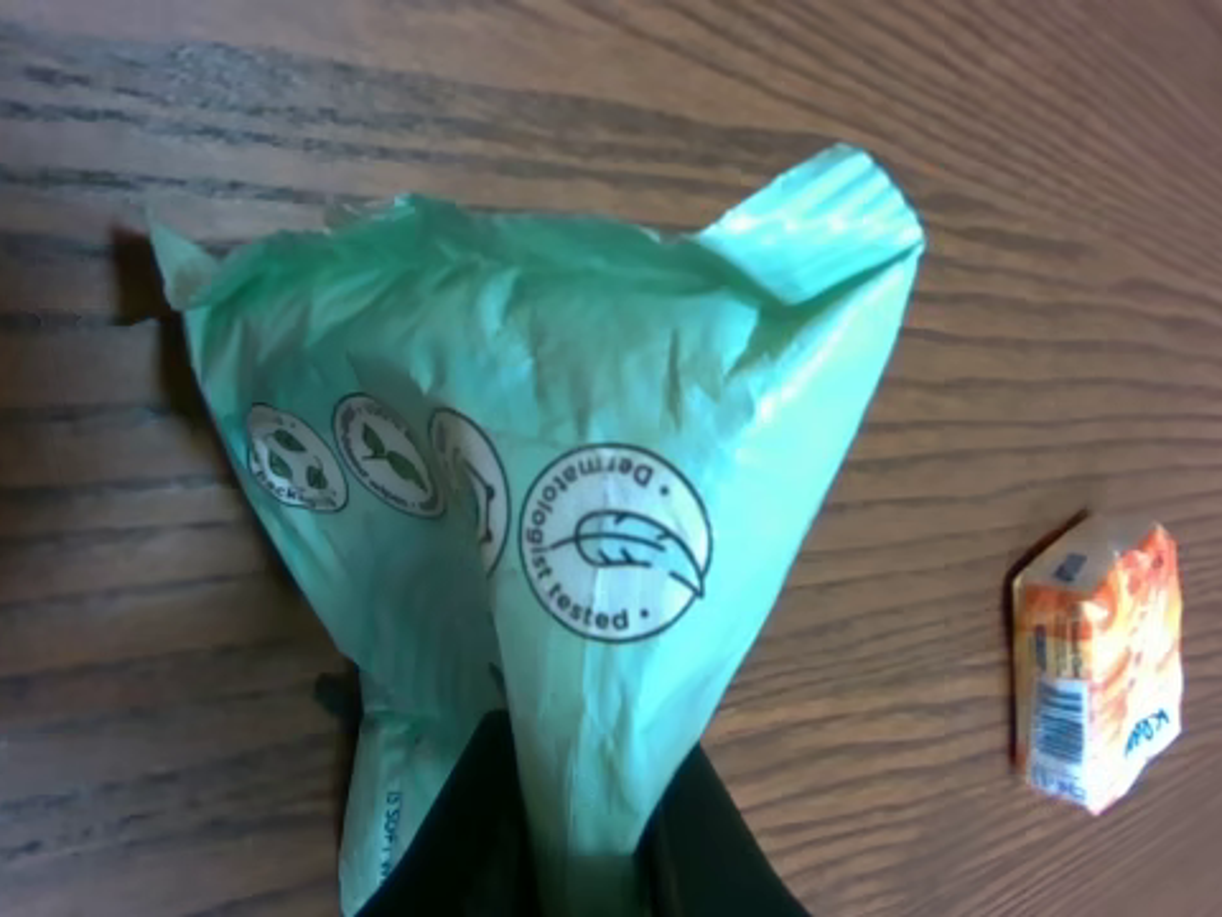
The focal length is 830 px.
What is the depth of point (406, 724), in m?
0.115
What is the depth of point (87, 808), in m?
0.102
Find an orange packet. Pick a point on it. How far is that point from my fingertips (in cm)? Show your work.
Where the fingertips would meet: pixel (609, 758), depth ≈ 9.5 cm
Orange packet: pixel (1095, 589), depth ≈ 21.5 cm
Ahead = object depth - fingertip depth = 21.5 - 9.5 = 12.0 cm
Right of the fingertips ≈ 12.7 cm
Down from the fingertips ≈ 0.0 cm
Total distance = √(ahead² + right² + down²) = √(12.0² + 12.7² + 0.0²) = 17.5 cm
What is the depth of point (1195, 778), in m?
0.363
